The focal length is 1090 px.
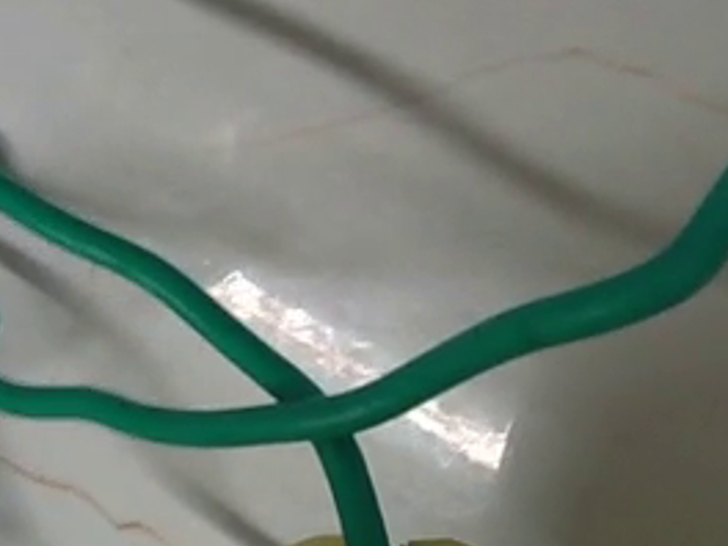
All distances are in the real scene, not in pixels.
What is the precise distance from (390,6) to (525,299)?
0.032m

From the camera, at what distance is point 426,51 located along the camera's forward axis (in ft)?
0.353

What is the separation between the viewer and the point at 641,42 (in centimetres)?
9.8

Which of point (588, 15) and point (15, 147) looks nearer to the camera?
point (588, 15)

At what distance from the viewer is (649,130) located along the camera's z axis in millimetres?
99

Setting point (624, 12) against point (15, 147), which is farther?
point (15, 147)

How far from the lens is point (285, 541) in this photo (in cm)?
12.4

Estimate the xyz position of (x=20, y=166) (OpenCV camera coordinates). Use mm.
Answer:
(-42, -13, 133)

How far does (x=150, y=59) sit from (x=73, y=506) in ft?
0.184

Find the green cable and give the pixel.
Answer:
(172, 279)

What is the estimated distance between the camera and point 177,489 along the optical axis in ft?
0.424

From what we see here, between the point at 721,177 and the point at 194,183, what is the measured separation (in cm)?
5.7

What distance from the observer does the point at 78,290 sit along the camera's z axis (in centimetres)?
13.1

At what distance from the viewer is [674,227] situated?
0.327 ft

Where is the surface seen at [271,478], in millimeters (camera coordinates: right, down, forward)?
(-10, 23, 123)

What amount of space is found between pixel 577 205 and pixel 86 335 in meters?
0.062

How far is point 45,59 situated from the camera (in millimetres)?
129
